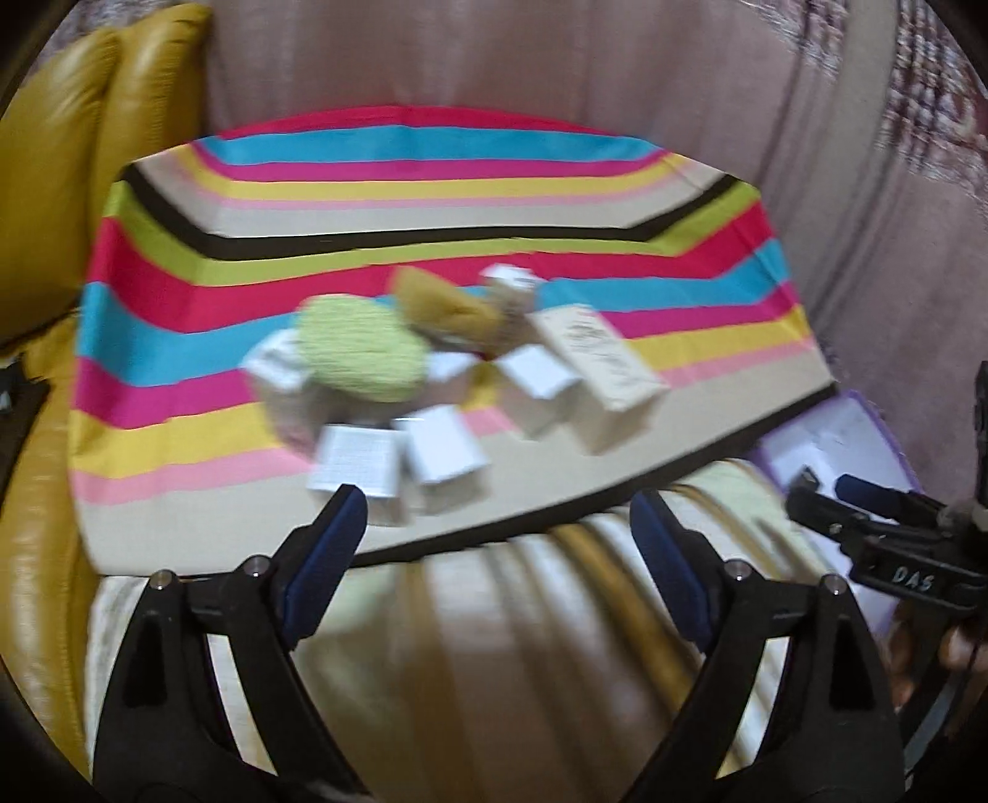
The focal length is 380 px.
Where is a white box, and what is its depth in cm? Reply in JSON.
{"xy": [536, 388], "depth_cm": 22.6}
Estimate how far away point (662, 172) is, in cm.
57.0
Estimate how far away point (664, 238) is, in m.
0.54
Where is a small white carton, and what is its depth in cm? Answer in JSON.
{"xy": [447, 464], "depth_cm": 18.7}
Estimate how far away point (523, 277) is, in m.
0.25
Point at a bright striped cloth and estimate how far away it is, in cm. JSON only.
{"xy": [217, 232], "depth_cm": 33.6}
